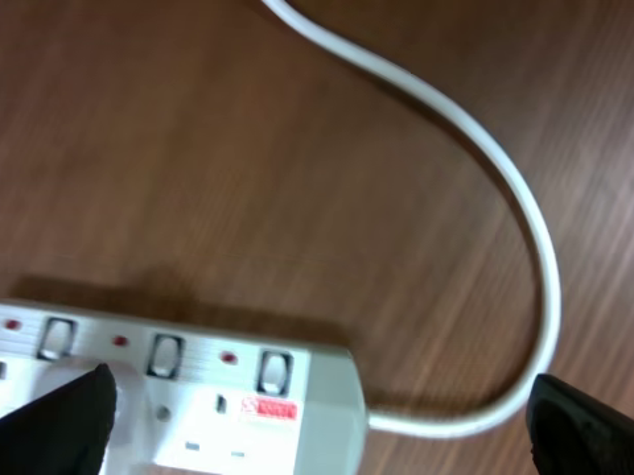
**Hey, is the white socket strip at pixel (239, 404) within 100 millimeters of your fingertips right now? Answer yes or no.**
No

